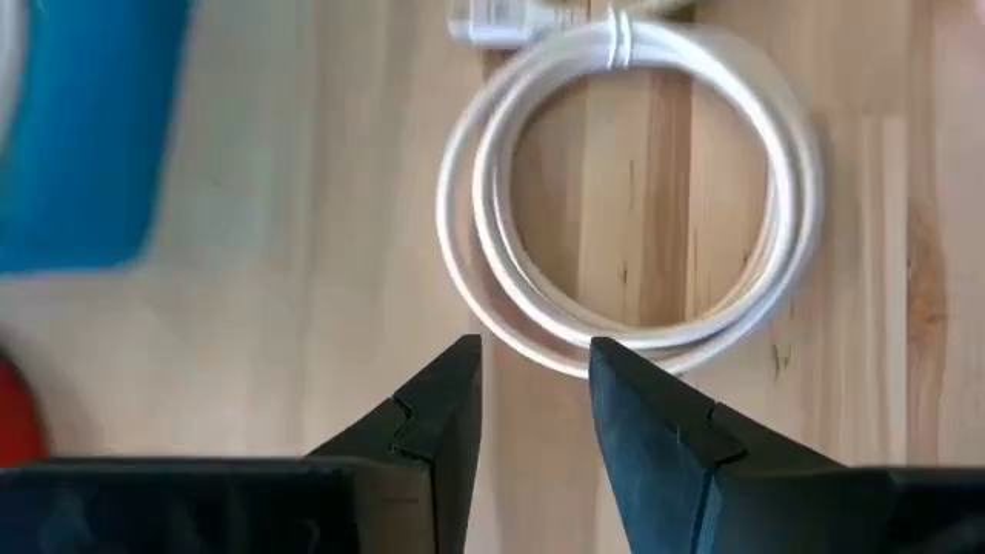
Q1. What left-right shift would put the TCP in line with the blue bin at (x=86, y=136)? A rough figure will do.
A1. 15 centimetres to the left

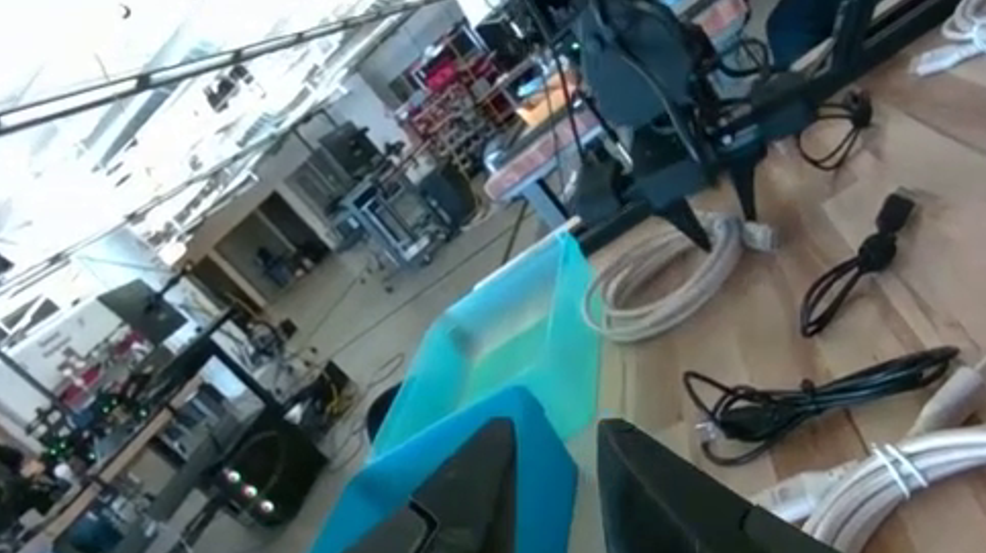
Q2. What left-right shift would put the TCP in line with the blue bin at (x=376, y=494)? A rough figure will do.
A2. 12 centimetres to the left

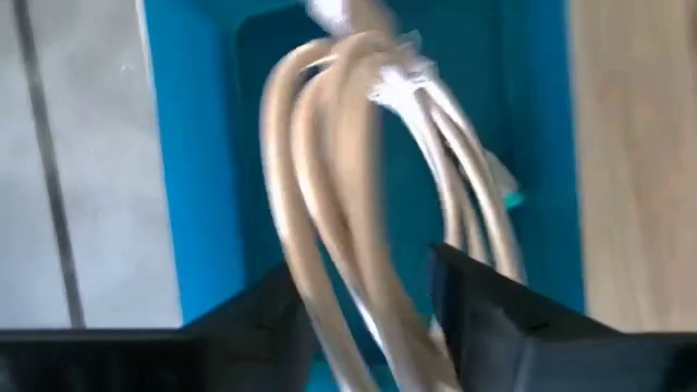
Q3. What left-right shift would put the TCP in line with the teal bin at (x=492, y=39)? A rough figure will do.
A3. 7 centimetres to the right

